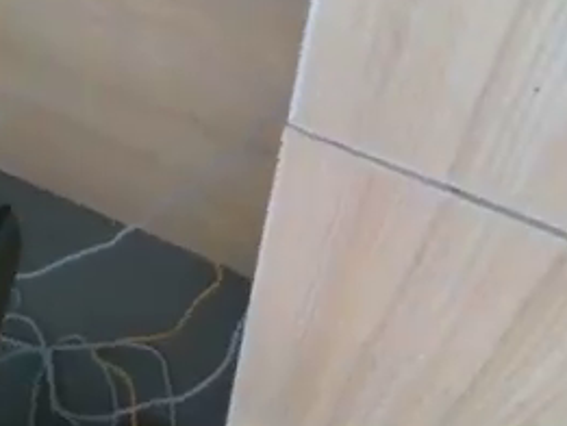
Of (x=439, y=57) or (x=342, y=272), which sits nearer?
(x=439, y=57)

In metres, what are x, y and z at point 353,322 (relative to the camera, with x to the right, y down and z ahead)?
(0.051, 0.085, 0.546)

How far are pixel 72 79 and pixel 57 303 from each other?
386 millimetres

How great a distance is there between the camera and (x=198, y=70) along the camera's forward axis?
110.2cm

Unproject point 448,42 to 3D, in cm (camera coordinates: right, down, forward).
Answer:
(7.4, -7.7, 33.4)

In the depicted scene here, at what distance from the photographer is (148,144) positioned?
1278 mm

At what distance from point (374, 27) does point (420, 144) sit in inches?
2.89

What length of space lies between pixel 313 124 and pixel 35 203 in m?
1.020

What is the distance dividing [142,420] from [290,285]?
0.662 m

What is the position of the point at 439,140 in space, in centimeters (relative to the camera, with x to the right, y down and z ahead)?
(8.0, -3.7, 37.9)

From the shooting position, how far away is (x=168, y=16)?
3.423 ft

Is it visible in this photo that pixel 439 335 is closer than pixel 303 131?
No

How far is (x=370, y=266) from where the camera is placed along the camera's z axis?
485 millimetres

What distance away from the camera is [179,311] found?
120.2 cm

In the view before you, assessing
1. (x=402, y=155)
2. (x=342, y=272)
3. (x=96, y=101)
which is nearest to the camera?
(x=402, y=155)

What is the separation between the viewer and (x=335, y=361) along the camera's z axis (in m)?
0.595

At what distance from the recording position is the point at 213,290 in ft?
4.031

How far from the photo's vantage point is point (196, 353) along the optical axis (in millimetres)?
1167

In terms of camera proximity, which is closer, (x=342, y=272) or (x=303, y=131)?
(x=303, y=131)

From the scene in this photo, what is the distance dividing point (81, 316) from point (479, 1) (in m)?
1.004

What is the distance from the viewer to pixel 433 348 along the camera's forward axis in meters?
0.534

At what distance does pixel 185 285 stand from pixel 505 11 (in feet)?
3.207

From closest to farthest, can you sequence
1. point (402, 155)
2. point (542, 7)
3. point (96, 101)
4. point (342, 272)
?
point (542, 7), point (402, 155), point (342, 272), point (96, 101)
